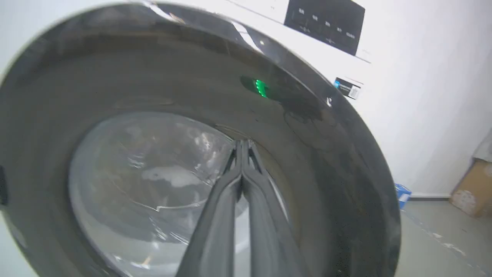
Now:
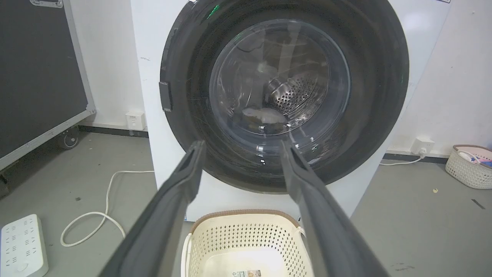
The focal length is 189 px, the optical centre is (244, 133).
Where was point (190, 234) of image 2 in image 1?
out of view
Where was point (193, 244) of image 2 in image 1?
out of view
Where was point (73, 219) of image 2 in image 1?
out of view
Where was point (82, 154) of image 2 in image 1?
out of view
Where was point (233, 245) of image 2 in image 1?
out of view
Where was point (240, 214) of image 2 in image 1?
out of view
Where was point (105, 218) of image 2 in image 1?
out of view
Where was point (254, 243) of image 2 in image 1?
out of view
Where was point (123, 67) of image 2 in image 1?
out of view
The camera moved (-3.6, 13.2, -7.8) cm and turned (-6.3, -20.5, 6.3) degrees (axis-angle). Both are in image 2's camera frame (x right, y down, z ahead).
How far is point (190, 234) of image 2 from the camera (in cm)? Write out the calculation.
In image 1: out of view, so can't triangulate
Depth by eye ≈ 45.8 cm
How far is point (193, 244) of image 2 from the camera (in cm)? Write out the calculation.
In image 1: out of view, so can't triangulate
Depth by eye ≈ 47.2 cm
